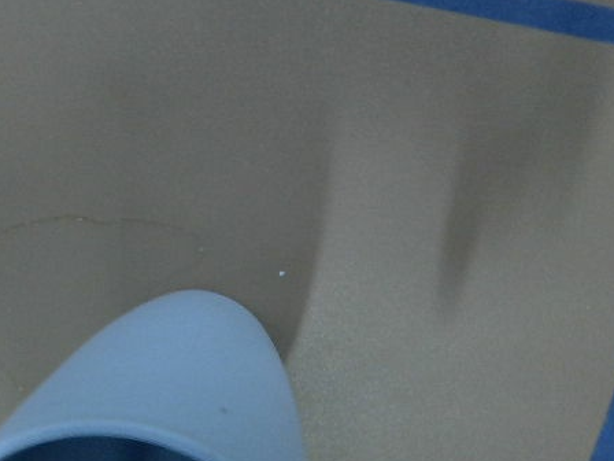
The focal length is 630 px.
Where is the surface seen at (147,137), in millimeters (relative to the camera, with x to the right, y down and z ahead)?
(-52, -30, 203)

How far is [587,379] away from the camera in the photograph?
229 mm

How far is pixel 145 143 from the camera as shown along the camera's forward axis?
0.667 feet

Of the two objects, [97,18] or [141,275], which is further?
[141,275]

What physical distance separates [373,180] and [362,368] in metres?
0.067

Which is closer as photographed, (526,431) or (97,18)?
(97,18)

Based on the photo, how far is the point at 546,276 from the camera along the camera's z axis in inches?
8.59

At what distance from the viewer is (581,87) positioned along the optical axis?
20.2 cm

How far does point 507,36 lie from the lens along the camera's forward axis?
197 millimetres

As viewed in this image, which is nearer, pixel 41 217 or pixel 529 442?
pixel 41 217

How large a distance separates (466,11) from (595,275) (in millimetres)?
97

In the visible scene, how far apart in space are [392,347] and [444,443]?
0.042 metres

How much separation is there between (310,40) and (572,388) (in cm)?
14.9

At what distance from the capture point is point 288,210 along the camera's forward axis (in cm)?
21.0

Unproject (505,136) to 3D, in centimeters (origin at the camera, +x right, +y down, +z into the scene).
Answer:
(6.3, -3.0, 20.6)

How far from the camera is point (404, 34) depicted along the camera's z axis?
196 millimetres

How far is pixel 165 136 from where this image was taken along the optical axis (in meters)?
0.203

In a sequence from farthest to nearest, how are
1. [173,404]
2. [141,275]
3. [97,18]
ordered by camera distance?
1. [141,275]
2. [97,18]
3. [173,404]

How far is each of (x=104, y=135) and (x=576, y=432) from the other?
0.193m

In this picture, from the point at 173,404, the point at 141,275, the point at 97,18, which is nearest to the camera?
the point at 173,404

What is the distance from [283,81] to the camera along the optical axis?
19.9cm

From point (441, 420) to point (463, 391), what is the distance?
0.044ft

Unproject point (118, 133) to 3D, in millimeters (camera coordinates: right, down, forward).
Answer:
(-62, -32, 202)
